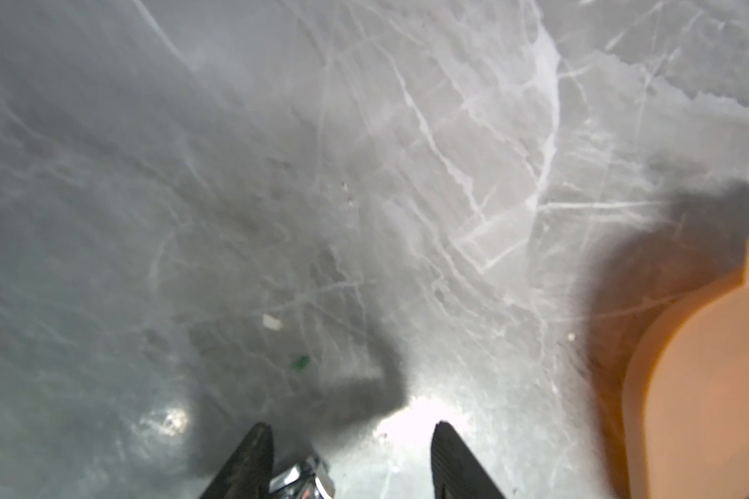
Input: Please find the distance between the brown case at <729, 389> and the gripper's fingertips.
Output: 5.2 inches
